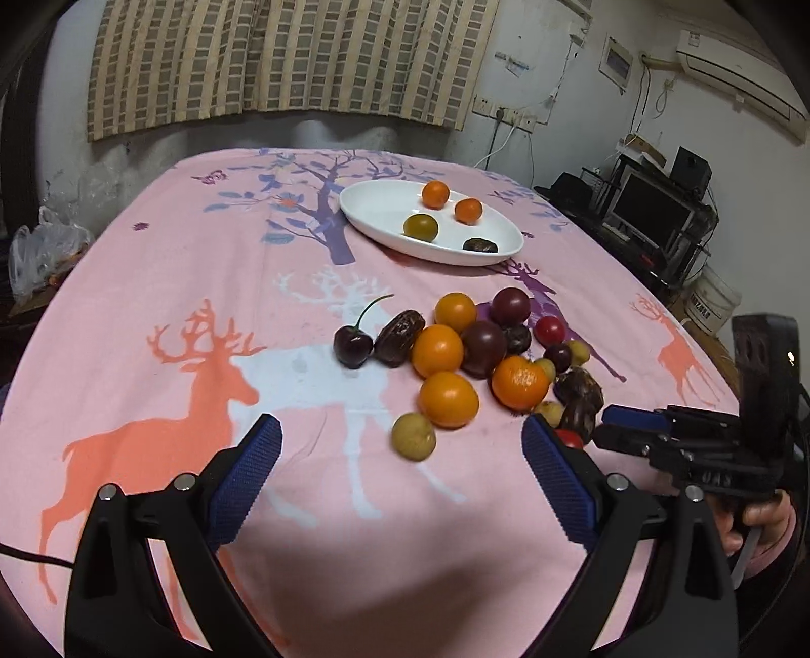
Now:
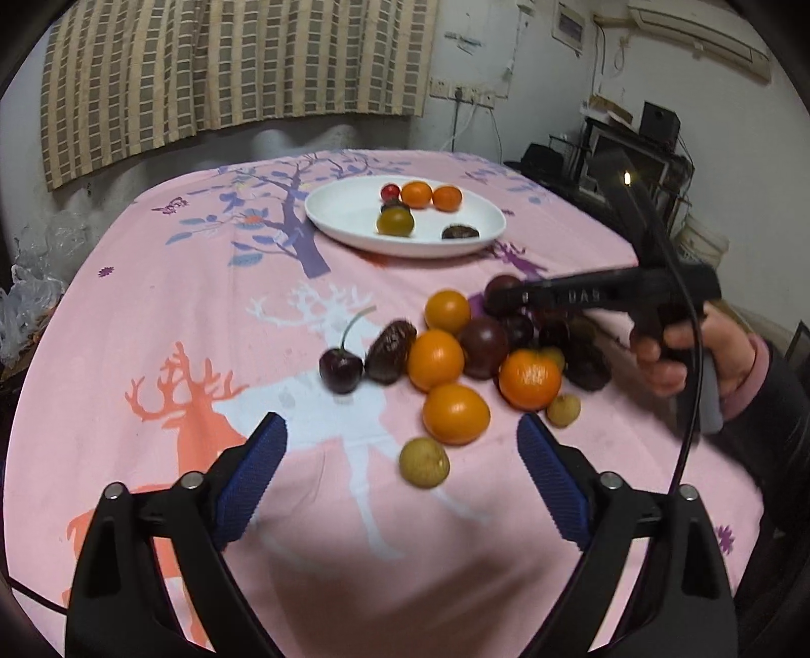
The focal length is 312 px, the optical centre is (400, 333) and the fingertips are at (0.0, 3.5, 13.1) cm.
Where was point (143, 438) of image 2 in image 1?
[160, 378]
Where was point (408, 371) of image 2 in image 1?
[412, 358]
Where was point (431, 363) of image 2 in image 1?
[433, 352]
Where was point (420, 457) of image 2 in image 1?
[410, 430]
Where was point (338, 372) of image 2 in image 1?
[350, 348]
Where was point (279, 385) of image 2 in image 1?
[294, 352]
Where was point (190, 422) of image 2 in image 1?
[207, 369]
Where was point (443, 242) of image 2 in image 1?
[462, 252]
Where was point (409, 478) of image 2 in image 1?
[398, 448]
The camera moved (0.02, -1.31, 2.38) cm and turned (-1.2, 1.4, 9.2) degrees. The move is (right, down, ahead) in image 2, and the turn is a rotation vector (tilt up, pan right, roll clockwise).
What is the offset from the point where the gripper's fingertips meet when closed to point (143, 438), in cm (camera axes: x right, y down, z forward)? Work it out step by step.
In image 1: (160, 378)
Lens distortion: too large to triangulate
Estimated depth ≈ 13.9 cm
Right of the camera ≈ -16.4 cm
Down from the camera ≈ 6.7 cm
From the fingertips = (right, down, depth) − fingertips = (-16.4, 6.7, 13.9) − (0.0, 3.5, 13.1) = (-16.4, 3.2, 0.8) cm
Would closing now pinch that exact spot? no
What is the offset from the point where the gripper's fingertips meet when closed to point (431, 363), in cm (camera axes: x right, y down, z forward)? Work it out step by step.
In image 1: (433, 352)
Lens distortion: small
Without the rotation = (433, 352) rotated by (1.2, -1.4, -9.2) degrees = (427, 341)
Disparity in y = 341 − 363 = -22 px
Pixels from centre = 341 − 333 = 8 px
Depth = (focal length × move down − pixels from centre × move ahead) ÷ disparity = (312 × (-1.31) − 8 × 2.38) ÷ (-22) = (-408.72 − 19.04) ÷ (-22) = -427.76 ÷ (-22) = 19.4 cm
Right of the camera = (x − centre x) × depth ÷ focal length = (431 − 400) × 19.4 ÷ 312 = 1.9 cm
Down from the camera = (y − centre y) × depth ÷ focal length = (363 − 333) × 19.4 ÷ 312 = 1.9 cm
From the fingertips = (right, down, depth) − fingertips = (1.9, 1.9, 19.4) − (0.0, 3.5, 13.1) = (1.9, -1.6, 6.3) cm
Would closing now pinch that exact spot? no
